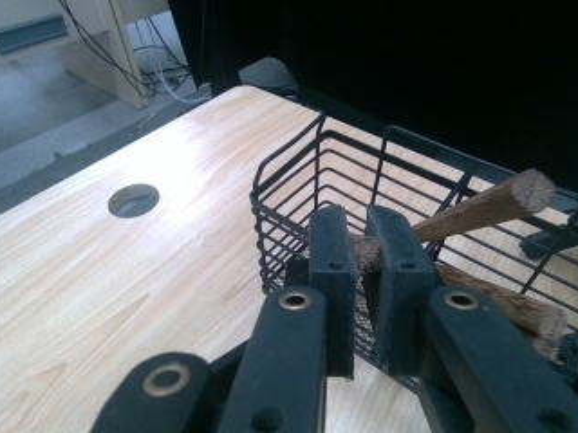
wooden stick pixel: column 483, row 206
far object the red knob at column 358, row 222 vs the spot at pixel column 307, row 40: Not in the image
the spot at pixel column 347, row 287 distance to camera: 8 centimeters
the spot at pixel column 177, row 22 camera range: 131 centimeters
